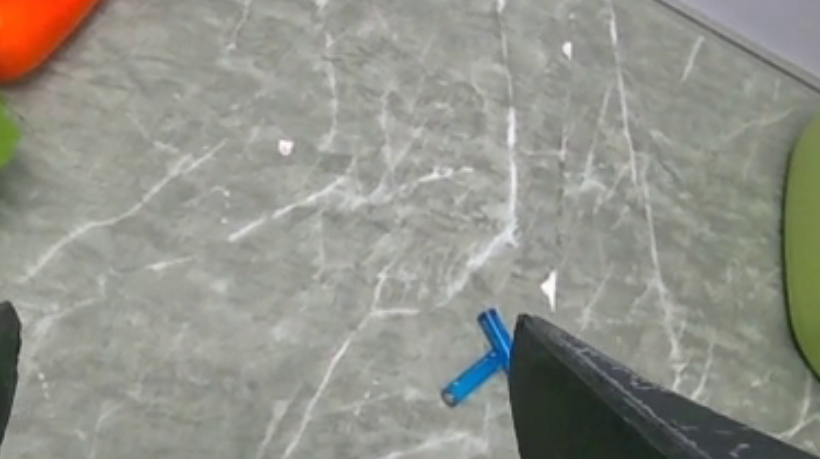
To line up with the carrot seen at (20, 12), the gripper must shift left.
In the pointing direction, the distance still to close between the jaws and the carrot seen at (20, 12) is 24.7 cm.
